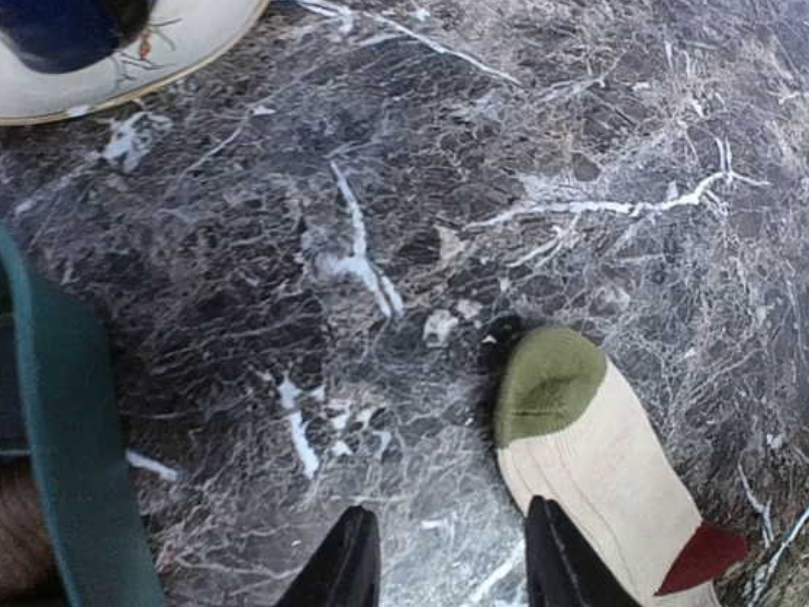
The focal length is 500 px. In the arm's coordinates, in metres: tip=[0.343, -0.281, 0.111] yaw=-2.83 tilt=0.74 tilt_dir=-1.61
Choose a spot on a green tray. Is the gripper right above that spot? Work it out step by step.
Green tray: pixel (50, 361)
Going straight down, the gripper lands at: (372, 460)
Offset right in the image: about -0.097 m
Offset up in the image: about 0.028 m
Image right, in the arm's axes = (cos(yaw), sin(yaw)) = (cos(-2.83), sin(-2.83)) = (-0.952, -0.307)
Image up, in the arm's axes = (-sin(yaw), cos(yaw)) = (0.307, -0.952)
Move = offset right * image right + offset up * image up = -0.097 * (-0.952, -0.307) + 0.028 * (0.307, -0.952) = (0.101, 0.003) m
Goal = tip + move = (0.343, -0.281) + (0.101, 0.003) = (0.444, -0.278) m
Length of the move = sqrt(0.101^2 + 0.003^2) = 0.101 m
Lined up (within 0.02 m)? 0.101 >= 0.02, so no
